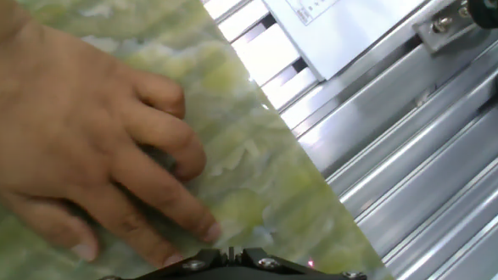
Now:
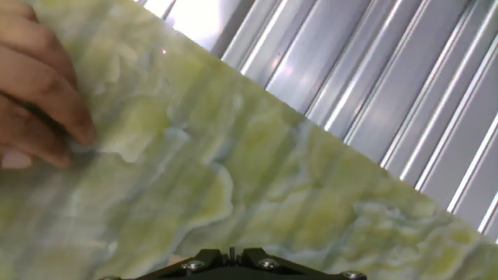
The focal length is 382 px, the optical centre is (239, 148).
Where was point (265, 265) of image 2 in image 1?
on the gripper
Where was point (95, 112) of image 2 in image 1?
[204, 190]
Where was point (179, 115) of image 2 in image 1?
[273, 220]
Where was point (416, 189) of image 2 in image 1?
out of view
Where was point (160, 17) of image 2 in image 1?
[291, 129]
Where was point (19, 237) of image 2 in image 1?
[90, 279]
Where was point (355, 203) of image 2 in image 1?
out of view
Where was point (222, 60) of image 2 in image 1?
[329, 184]
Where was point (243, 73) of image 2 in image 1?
[343, 202]
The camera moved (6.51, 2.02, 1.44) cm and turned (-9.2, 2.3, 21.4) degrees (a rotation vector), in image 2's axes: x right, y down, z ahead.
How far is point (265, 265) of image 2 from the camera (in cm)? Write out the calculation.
In image 1: it moves with the camera, so can't triangulate
Depth by eye ~ 13.2 cm
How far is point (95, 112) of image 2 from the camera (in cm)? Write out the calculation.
In image 1: (204, 190)
Lens distortion: small
With the camera's turn undone = (204, 190) rotated by (9.2, -2.3, -21.4) degrees = (196, 143)
Disparity in x = 196 - 95 = 101 px
Pixels from centre = 196 - 239 = -43 px
Depth = (focal length * move right - pixels from centre * move ahead) / disparity = (382 * 6.51 - (-43) * 1.44) / 101 = (2486.82 - (-61.92)) / 101 = 2548.74 / 101 = 25.2 cm
